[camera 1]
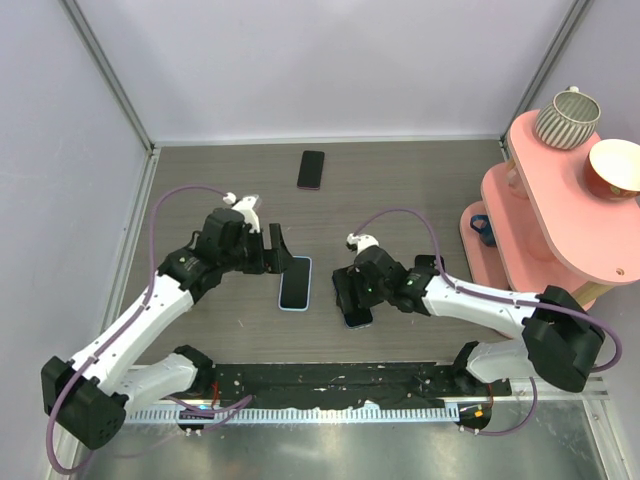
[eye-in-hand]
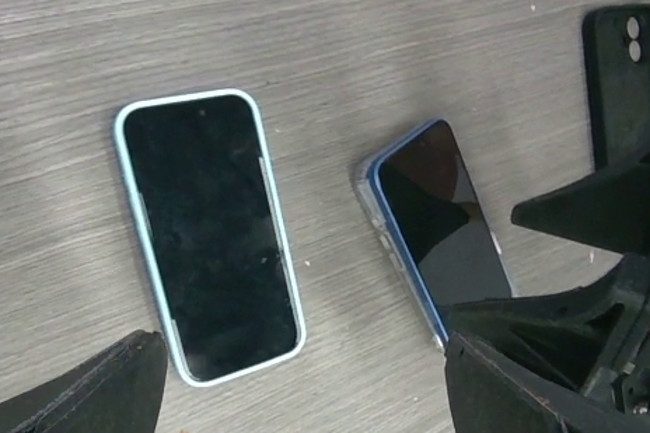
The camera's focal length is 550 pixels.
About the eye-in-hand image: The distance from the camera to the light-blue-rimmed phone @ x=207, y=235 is 29.0 centimeters.
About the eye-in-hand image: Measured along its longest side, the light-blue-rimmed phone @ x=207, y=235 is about 15.1 centimeters.
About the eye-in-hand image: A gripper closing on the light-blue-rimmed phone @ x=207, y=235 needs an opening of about 7.6 centimeters.
